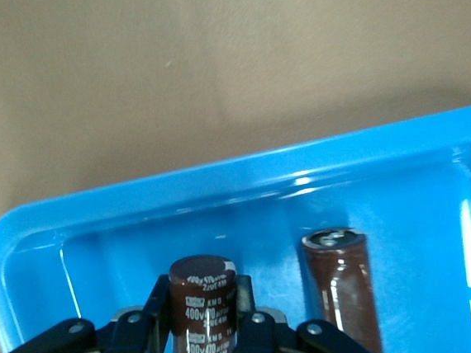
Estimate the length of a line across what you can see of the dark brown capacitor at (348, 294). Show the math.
Physical size: about 2.3 cm
Endpoints: (319, 298), (372, 291)
Apparent size = sqrt((372 - 319)^2 + (298 - 291)^2) = 53 px
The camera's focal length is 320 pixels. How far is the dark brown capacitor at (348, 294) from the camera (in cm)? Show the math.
Distance from the camera = focal length * physical size / apparent size = 320 * 2.3 / 53 = 13.9 cm
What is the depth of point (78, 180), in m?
0.171
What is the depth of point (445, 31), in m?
0.147
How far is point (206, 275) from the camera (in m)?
0.129
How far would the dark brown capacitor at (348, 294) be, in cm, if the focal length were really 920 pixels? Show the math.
Distance from the camera = focal length * physical size / apparent size = 920 * 2.3 / 53 = 39.9 cm
